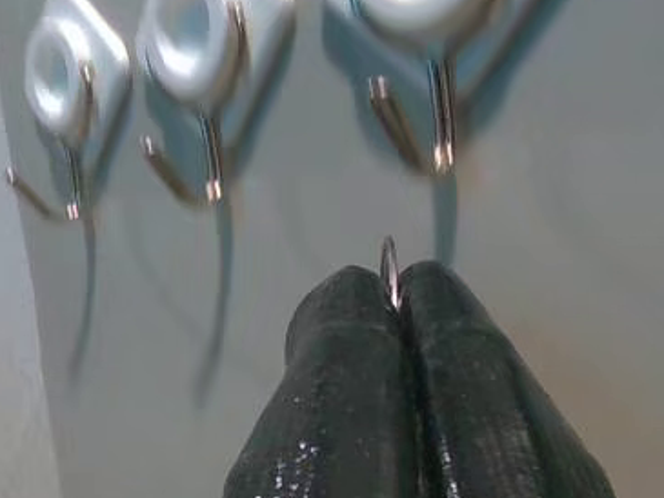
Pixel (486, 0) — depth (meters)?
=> 0.125 meters
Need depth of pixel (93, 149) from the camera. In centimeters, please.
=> 22.4 centimeters
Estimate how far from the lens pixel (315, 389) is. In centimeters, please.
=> 6.7 centimeters
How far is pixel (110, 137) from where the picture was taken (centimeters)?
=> 21.7 centimeters
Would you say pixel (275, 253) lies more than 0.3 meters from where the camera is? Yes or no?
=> No
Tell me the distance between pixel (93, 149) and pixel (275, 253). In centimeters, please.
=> 8.4 centimeters
